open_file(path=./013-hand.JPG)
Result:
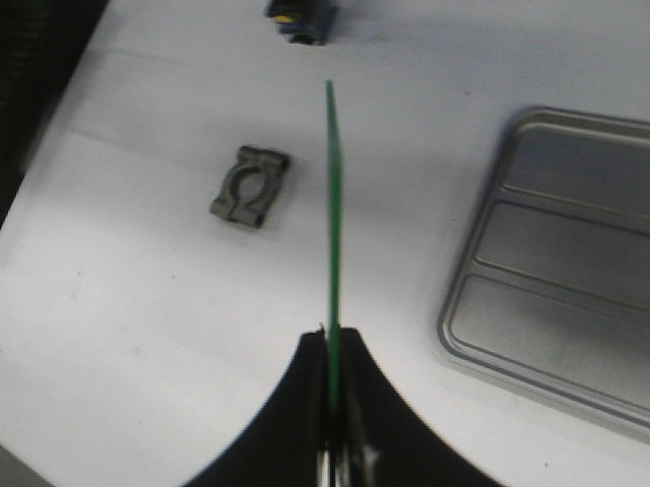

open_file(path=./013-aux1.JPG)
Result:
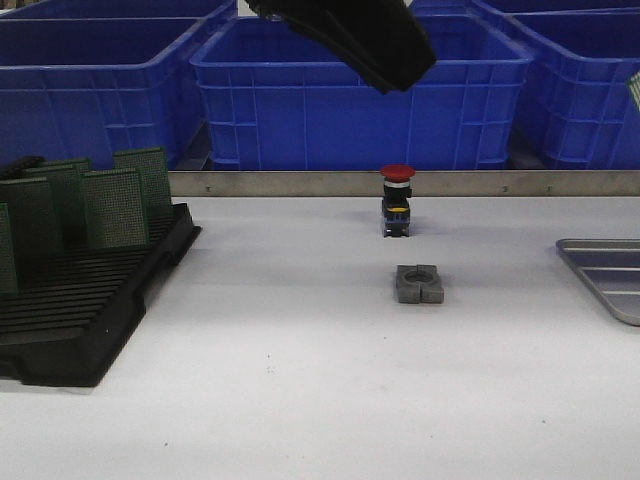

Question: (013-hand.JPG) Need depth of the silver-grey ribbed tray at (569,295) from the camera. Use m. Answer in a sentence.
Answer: The camera is separated from the silver-grey ribbed tray at (569,295) by 0.250 meters.

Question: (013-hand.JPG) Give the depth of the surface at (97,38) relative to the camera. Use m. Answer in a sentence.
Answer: The camera is separated from the surface at (97,38) by 0.461 meters.

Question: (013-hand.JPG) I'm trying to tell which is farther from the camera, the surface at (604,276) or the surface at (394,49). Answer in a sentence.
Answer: Measured from the camera, the farther of the surface at (604,276) and the surface at (394,49) is the surface at (394,49).

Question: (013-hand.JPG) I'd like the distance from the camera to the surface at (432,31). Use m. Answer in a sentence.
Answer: The range from the camera to the surface at (432,31) is 0.323 meters.

